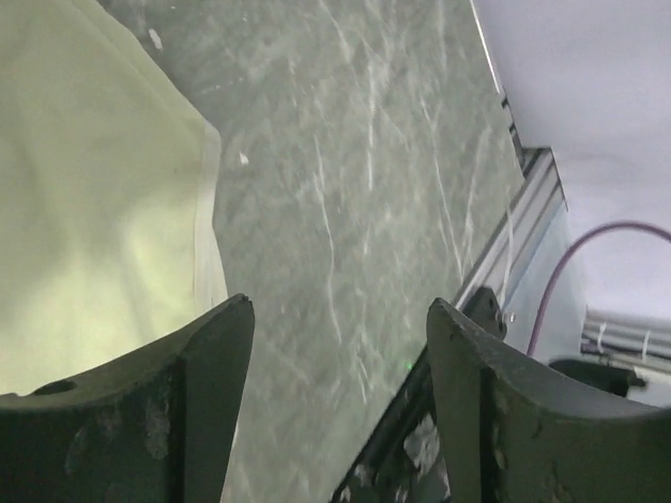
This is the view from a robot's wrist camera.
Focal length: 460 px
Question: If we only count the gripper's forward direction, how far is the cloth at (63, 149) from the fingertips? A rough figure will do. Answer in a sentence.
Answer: To be level with the cloth at (63, 149), the gripper must still advance 6 cm.

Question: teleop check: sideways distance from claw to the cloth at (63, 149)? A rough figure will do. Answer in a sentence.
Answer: The side-to-side move that centers the gripper on the cloth at (63, 149) is 11 cm to the left.

